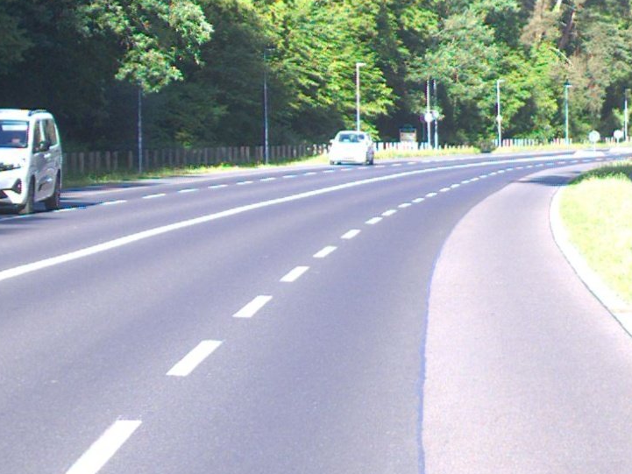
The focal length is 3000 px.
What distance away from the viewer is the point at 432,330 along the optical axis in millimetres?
22084

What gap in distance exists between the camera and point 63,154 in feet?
175

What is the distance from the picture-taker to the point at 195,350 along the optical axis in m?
19.9

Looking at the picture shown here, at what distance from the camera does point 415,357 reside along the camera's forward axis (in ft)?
63.4

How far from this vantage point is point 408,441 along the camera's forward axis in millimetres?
14521

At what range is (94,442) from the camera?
46.5 ft
